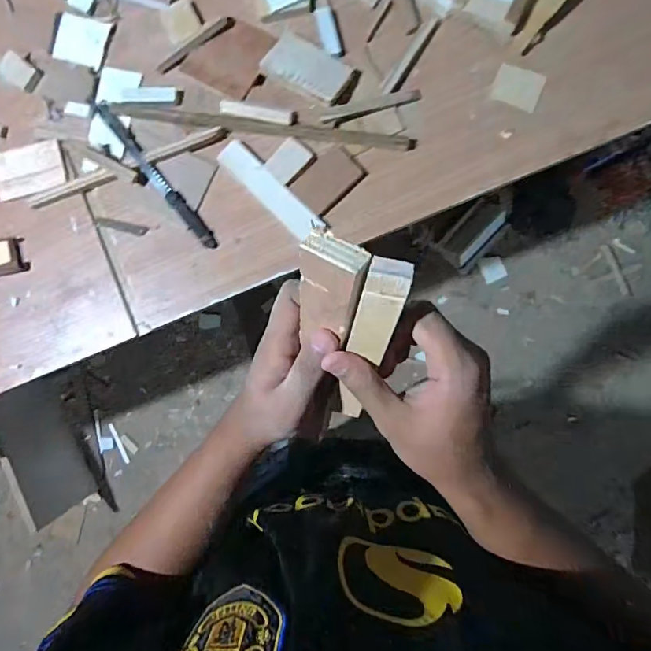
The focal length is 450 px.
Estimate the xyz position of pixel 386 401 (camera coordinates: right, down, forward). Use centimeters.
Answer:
(3.6, 4.7, 28.3)

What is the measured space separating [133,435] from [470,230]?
4.033 feet

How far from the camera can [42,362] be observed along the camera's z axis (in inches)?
27.78

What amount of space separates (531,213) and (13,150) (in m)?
1.326

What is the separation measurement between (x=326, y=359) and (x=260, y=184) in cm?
50.5

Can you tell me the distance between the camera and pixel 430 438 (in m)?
0.282

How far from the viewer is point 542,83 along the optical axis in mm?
738

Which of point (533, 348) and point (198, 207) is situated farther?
point (533, 348)

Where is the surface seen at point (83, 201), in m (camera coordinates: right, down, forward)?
(-0.402, -0.203, 0.713)

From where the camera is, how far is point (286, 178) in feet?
2.351

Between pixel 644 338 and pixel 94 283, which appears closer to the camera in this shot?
pixel 94 283

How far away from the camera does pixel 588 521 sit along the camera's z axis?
140.9 centimetres

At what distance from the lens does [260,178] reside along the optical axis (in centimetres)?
71.1

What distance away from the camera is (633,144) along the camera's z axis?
125.3cm

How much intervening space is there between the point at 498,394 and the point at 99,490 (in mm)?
1311

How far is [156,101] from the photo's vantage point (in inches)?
28.09

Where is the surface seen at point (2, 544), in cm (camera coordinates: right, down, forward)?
(-105.8, 71.7, 134.0)

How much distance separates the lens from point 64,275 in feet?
2.331

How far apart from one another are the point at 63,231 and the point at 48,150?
0.428 feet

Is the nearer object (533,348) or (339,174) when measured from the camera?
(339,174)

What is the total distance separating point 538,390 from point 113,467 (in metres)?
1.380
